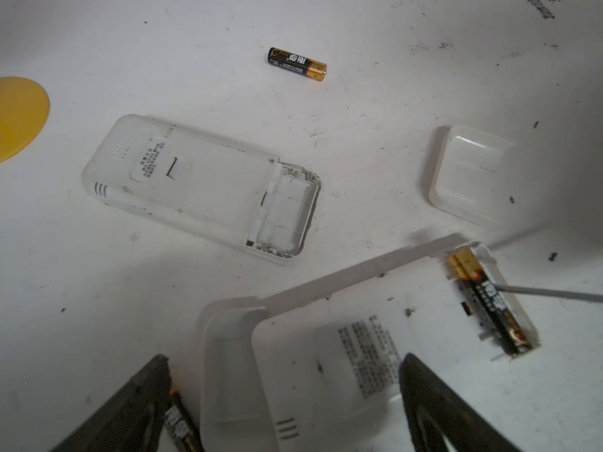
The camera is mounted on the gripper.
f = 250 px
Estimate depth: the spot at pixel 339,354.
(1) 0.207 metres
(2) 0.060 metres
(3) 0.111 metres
3
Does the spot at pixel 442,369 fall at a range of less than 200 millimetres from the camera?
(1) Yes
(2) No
1
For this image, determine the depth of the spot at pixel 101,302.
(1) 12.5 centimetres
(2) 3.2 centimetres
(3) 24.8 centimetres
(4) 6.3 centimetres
1
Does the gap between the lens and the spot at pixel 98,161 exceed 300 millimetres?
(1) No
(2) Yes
1
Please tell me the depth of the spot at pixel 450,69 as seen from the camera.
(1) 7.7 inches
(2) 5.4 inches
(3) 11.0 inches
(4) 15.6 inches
1
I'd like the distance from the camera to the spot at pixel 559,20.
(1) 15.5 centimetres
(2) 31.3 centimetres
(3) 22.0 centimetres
3
